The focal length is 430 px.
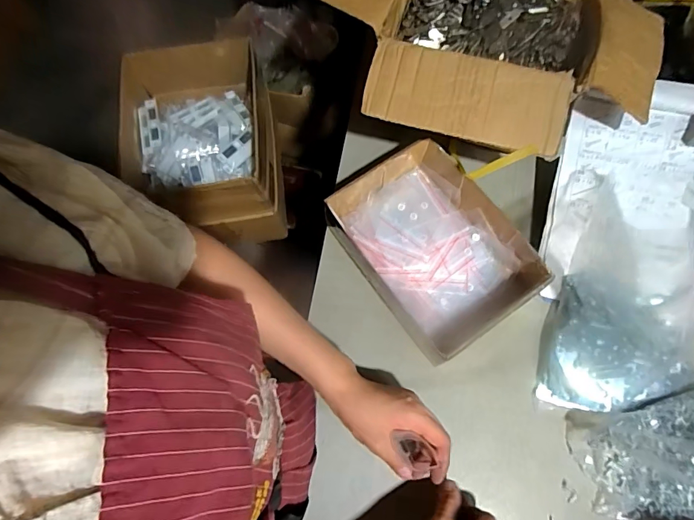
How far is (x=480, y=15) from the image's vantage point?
0.616m

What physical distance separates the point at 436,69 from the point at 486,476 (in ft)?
1.592

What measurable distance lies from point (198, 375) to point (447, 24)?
59.5 centimetres

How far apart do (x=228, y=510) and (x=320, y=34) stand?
1.020 metres

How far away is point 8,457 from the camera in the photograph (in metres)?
0.184

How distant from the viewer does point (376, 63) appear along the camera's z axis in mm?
513

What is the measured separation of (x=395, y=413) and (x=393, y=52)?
414 mm

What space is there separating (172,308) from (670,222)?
0.611 metres

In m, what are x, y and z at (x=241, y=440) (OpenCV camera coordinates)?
(-0.068, 0.116, 0.278)

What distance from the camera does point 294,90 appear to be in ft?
3.253

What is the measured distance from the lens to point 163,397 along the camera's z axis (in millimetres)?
245

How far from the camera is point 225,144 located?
77.7cm

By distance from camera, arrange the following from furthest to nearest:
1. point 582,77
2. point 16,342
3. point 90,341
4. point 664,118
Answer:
point 664,118, point 582,77, point 90,341, point 16,342

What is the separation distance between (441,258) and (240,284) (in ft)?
0.897

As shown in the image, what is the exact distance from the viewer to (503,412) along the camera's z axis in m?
0.540

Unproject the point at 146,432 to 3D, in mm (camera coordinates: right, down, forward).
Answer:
(-107, 92, 230)

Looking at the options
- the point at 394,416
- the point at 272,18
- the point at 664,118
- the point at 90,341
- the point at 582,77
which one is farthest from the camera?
the point at 272,18

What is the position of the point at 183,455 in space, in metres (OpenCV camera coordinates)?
(-0.091, 0.109, 0.240)

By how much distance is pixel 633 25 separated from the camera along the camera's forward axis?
55.8 cm

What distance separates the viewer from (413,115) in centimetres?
50.2

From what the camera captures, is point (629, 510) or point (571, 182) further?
point (571, 182)

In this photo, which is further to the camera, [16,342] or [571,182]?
[571,182]

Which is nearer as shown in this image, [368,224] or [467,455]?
[467,455]
